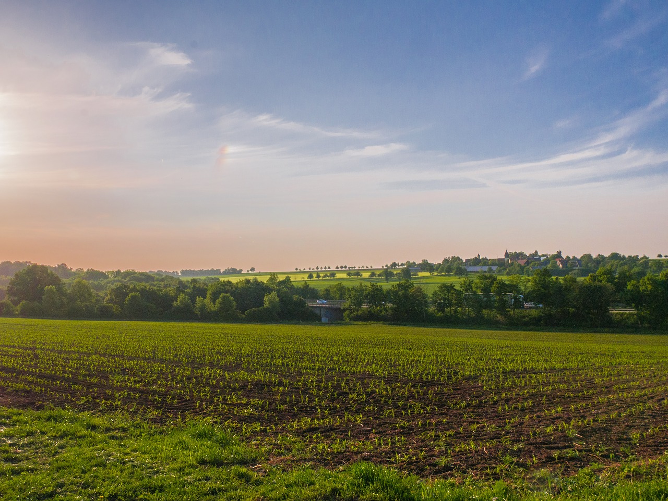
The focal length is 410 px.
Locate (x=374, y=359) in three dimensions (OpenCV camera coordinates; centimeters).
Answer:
(324, 866, 3244)

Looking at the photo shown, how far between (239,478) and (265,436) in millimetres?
3940

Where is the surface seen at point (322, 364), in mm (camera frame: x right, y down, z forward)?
(-810, 8213, 29641)

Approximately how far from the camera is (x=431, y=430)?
45.0ft

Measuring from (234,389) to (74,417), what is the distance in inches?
299

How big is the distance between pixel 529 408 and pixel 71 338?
47140 millimetres

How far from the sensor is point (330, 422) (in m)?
14.8

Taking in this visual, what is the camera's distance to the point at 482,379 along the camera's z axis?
24391mm

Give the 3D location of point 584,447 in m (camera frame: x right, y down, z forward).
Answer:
(7.19, 5.66, 11.77)

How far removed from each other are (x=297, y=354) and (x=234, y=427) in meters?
21.7

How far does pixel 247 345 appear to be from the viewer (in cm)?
4247

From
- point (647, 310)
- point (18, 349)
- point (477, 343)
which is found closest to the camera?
point (18, 349)

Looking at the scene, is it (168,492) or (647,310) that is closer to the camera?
(168,492)

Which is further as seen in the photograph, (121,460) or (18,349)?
(18,349)

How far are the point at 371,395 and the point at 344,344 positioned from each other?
25644 millimetres

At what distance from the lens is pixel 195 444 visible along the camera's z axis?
11234 millimetres

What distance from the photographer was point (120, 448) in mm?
11094

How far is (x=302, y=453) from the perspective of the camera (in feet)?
37.0

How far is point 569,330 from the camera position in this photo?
79.1 m

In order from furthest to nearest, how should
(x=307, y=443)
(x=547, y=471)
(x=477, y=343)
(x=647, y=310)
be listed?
1. (x=647, y=310)
2. (x=477, y=343)
3. (x=307, y=443)
4. (x=547, y=471)

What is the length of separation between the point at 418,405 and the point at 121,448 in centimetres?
1126

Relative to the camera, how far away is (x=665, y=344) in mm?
52531
